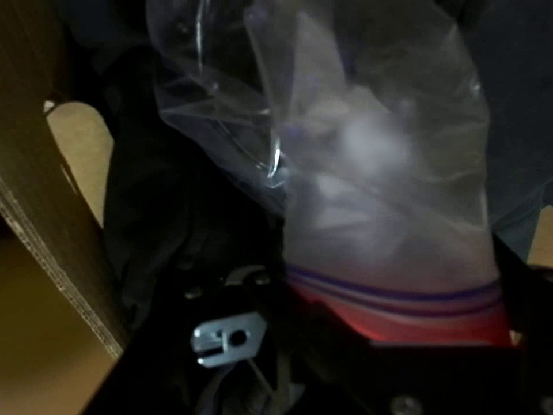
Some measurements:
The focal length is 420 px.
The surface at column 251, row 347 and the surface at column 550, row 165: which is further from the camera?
surface at column 550, row 165
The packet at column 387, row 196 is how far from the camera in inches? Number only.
5.9
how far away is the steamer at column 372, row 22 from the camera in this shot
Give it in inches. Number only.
No steamer in this image.
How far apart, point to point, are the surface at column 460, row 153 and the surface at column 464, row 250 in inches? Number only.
1.5
